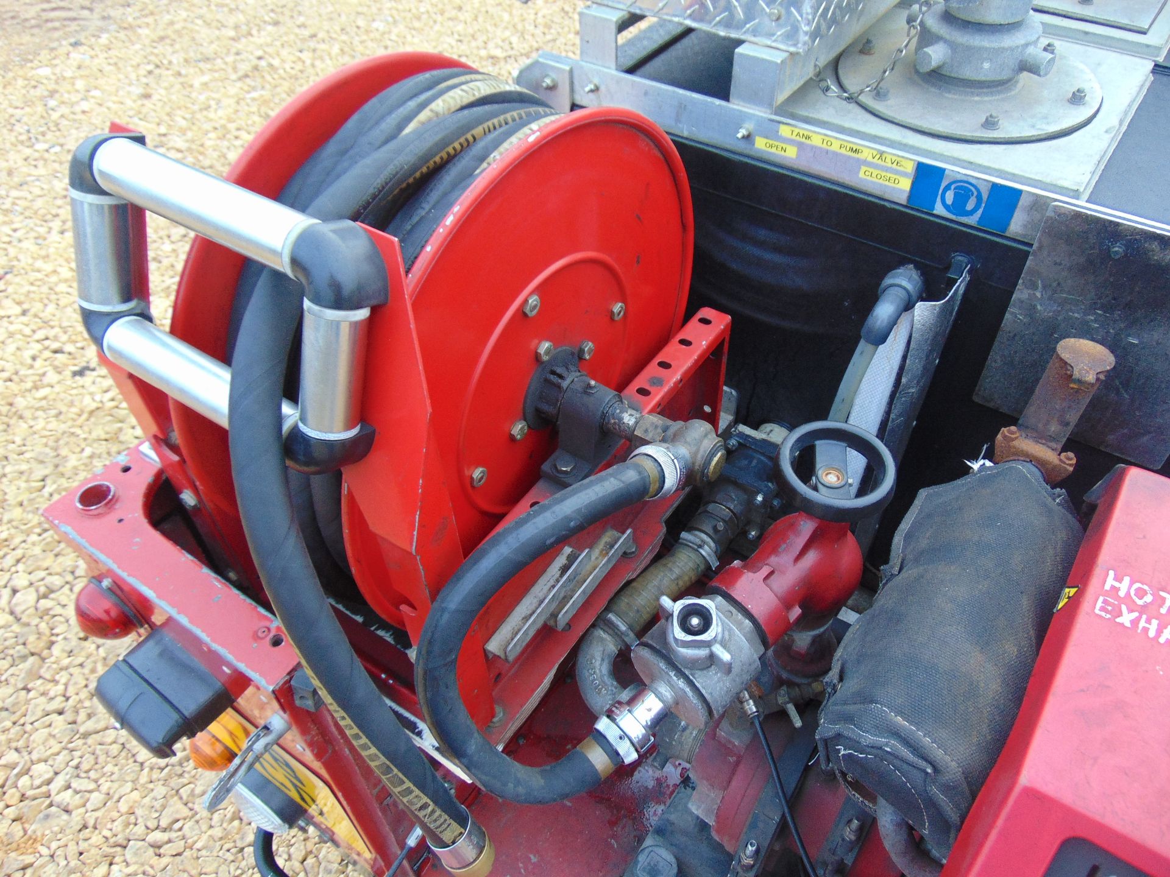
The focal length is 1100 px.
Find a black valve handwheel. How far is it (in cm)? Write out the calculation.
Location: (838, 491)
Edges: (776, 455), (893, 489)
Span in pixels = sqrt((893 - 776)^2 + (489 - 455)^2) = 122 px
Real span ≈ 10.0 cm
Distance from the camera = focal length * real span / span in pixels = 1100 * 10.0 / 122 = 90.2 cm
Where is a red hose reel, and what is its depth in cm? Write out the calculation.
Location: (467, 324)
Edges: (247, 567), (635, 118)
Span in pixels = sqrt((635 - 247)^2 + (567 - 118)^2) = 593 px
Real span ≈ 45.7 cm
Distance from the camera = focal length * real span / span in pixels = 1100 * 45.7 / 593 = 84.8 cm
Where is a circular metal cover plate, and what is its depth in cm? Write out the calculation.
Location: (970, 103)
Edges: (839, 77), (1094, 115)
Span in pixels = sqrt((1094 - 839)^2 + (115 - 77)^2) = 258 px
Real span ≈ 25.2 cm
Distance from the camera = focal length * real span / span in pixels = 1100 * 25.2 / 258 = 107.4 cm
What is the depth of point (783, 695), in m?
1.031
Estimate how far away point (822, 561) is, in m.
0.942
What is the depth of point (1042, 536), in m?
0.800
